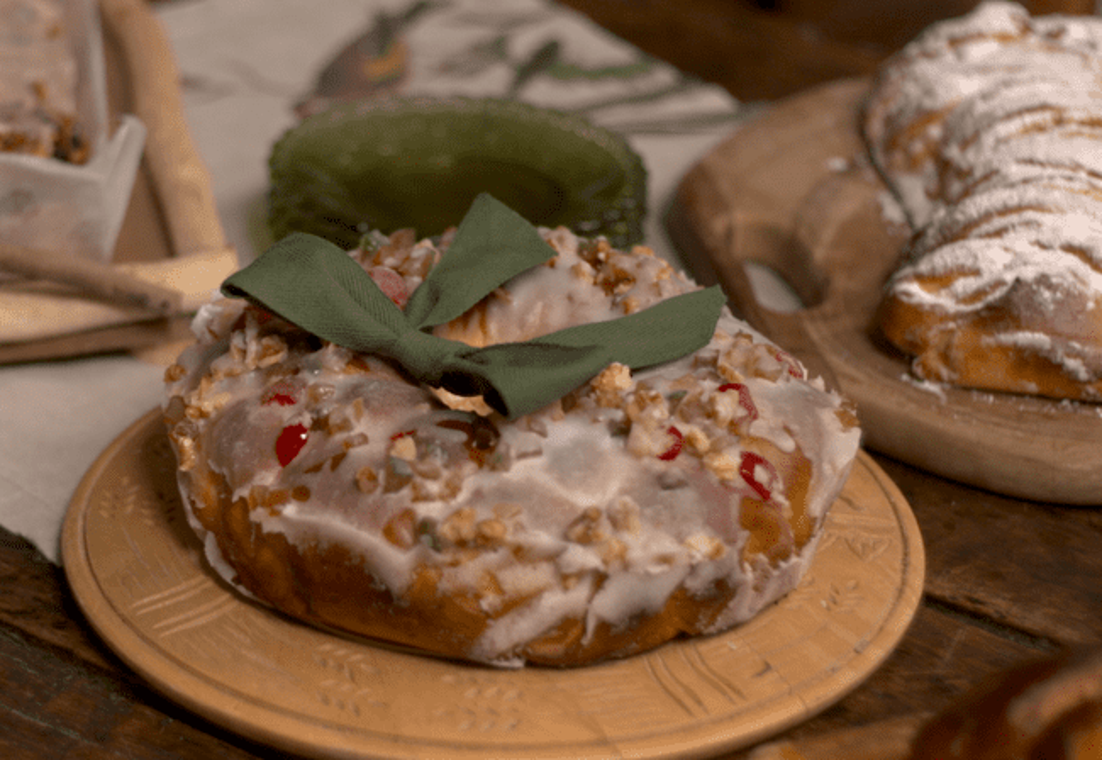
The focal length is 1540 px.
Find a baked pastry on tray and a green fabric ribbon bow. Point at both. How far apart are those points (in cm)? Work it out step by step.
Baked pastry on tray: at (495, 472), depth ≈ 49.7 cm
Green fabric ribbon bow: at (453, 292), depth ≈ 55.6 cm
Offset across the image ≈ 6.4 cm
Depth offset = 55.6 - 49.7 = 5.9 cm
Distance = √(offset across the image² + depth offset²) = √(6.4² + 5.9²) = 8.7 cm
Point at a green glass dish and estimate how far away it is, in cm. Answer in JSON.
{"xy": [451, 170], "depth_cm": 83.8}
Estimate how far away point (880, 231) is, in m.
0.833
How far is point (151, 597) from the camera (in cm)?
52.4
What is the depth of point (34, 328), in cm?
68.9
